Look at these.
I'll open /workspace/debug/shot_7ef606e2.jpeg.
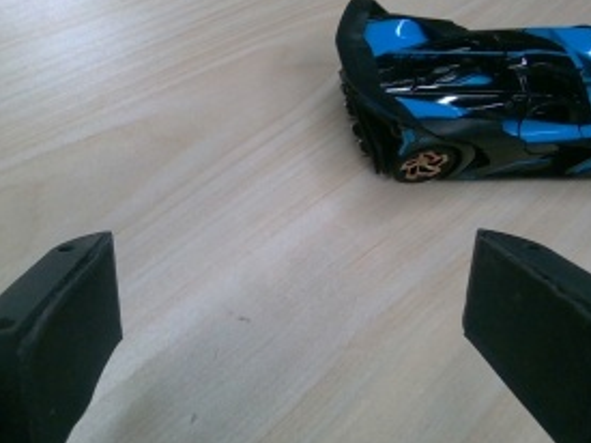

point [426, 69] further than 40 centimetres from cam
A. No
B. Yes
A.
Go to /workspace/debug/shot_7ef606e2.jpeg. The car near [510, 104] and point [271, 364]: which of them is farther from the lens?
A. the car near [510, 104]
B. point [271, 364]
A.
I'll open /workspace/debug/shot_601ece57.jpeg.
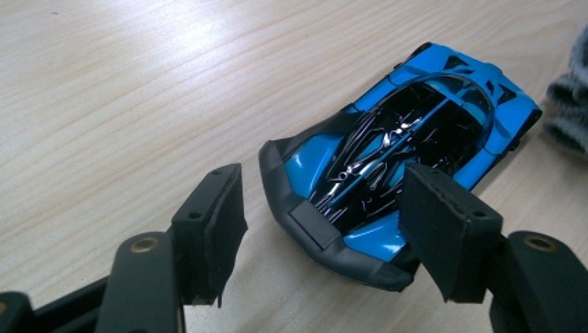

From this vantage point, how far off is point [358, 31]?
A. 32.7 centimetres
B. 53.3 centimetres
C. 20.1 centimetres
C.
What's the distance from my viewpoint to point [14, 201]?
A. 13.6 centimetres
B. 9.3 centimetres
A.
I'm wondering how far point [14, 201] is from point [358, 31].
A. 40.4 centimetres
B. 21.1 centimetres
B.
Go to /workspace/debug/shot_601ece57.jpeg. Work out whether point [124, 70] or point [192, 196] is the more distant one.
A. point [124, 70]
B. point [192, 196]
A.
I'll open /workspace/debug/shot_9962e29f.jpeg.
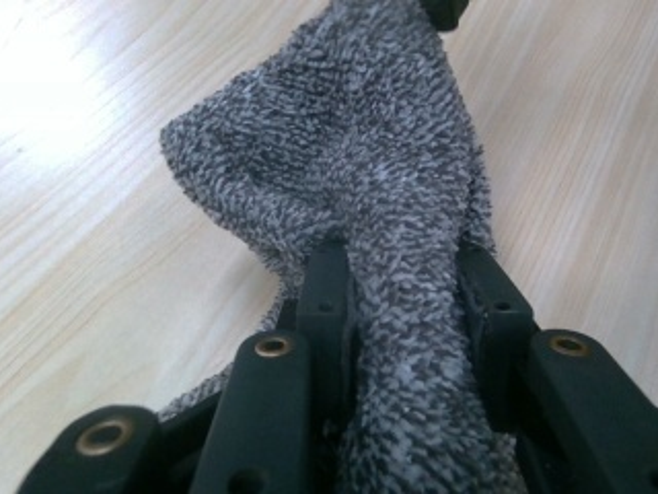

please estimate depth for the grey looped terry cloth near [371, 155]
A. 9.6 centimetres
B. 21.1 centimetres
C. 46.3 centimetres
A.
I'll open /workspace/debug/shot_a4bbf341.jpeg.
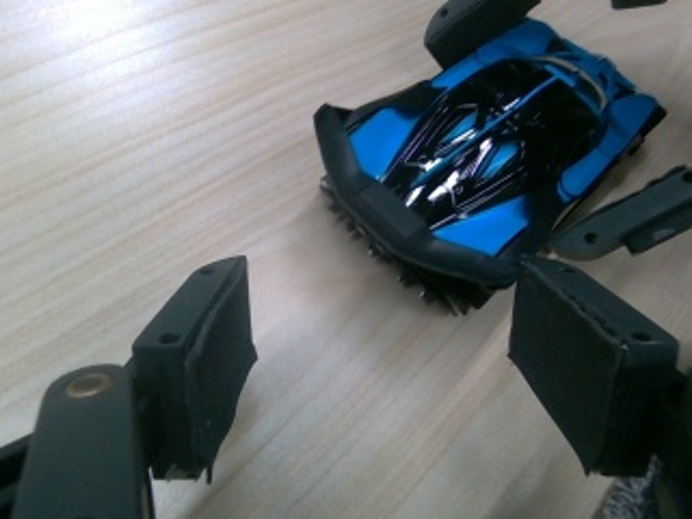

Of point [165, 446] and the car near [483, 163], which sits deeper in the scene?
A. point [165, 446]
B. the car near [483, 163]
B.
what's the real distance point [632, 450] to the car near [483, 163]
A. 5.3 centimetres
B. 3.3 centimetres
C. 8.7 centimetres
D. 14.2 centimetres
C.
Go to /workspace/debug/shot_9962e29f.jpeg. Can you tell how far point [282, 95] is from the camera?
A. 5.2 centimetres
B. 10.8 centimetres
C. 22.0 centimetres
B.
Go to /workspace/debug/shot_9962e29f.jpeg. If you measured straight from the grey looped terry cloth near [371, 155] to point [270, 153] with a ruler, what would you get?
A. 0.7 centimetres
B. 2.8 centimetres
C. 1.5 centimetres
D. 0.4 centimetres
B.
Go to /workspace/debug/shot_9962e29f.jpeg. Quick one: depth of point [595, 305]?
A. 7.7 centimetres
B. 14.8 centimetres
B.
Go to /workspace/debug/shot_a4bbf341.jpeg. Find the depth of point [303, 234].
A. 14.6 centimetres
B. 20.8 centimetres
A.
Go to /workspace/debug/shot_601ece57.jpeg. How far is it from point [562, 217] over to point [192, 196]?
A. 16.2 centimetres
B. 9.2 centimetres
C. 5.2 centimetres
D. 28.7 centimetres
A.
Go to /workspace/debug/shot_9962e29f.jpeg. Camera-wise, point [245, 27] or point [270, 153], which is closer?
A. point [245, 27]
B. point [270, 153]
B.
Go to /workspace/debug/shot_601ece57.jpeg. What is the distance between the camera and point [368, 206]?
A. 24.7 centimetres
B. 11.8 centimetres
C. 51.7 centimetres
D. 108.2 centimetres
B.
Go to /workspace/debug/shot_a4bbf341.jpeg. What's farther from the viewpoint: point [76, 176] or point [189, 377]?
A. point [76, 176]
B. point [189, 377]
A.
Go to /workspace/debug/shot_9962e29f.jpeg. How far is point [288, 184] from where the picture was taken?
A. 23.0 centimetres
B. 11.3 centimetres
B.
